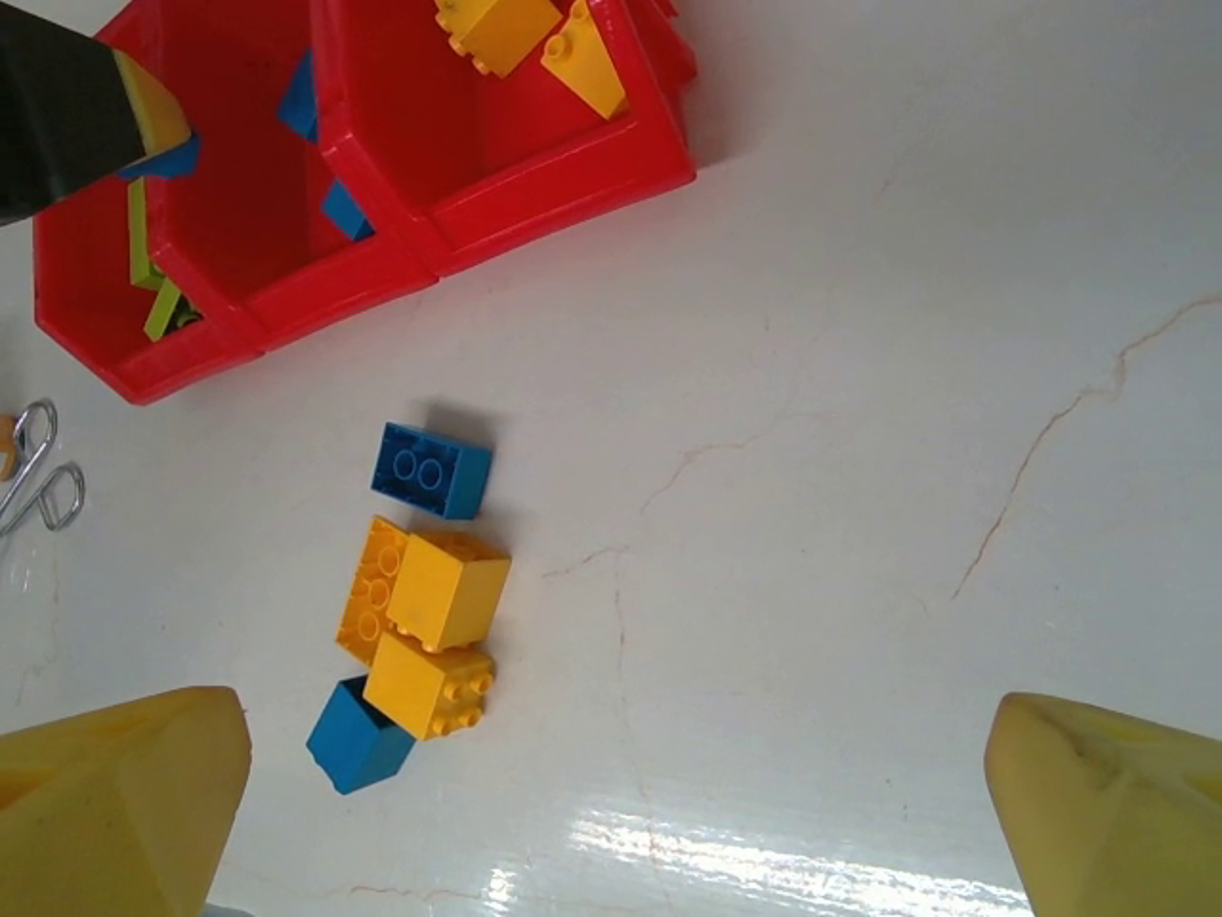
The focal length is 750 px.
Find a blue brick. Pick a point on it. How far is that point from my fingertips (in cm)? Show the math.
Where the fingertips would meet: pixel (618, 726), depth ≈ 9.4 cm
Blue brick: pixel (434, 470), depth ≈ 32.7 cm
Ahead = object depth - fingertip depth = 32.7 - 9.4 = 23.3 cm
Right of the fingertips ≈ -7.7 cm
Down from the fingertips ≈ -2.8 cm
Total distance = sqrt(ahead^2 + right^2 + down^2) = sqrt(23.3^2 + (-7.7)^2 + (-2.8)^2) = 24.7 cm
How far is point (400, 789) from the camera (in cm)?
34.8
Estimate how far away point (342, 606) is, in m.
0.375
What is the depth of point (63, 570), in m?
0.525
